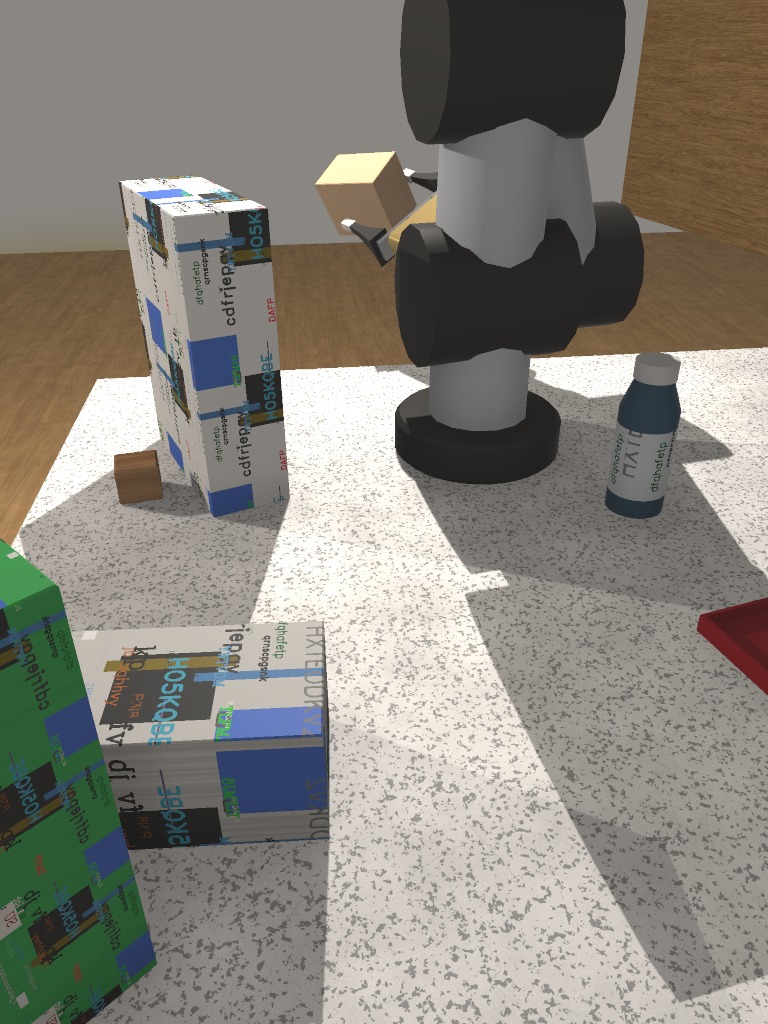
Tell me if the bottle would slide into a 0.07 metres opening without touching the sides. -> yes
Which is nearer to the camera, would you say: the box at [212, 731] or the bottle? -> the box
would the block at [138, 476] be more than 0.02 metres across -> yes
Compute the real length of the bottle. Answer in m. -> 0.120 metres
